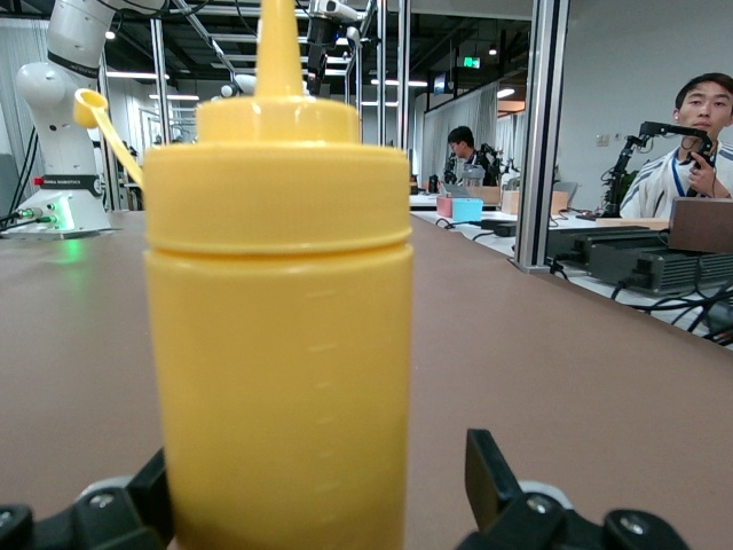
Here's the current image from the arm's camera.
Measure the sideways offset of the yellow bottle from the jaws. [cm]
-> left by 0.7 centimetres
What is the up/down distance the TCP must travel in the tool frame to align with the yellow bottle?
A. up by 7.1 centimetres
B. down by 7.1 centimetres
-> A. up by 7.1 centimetres
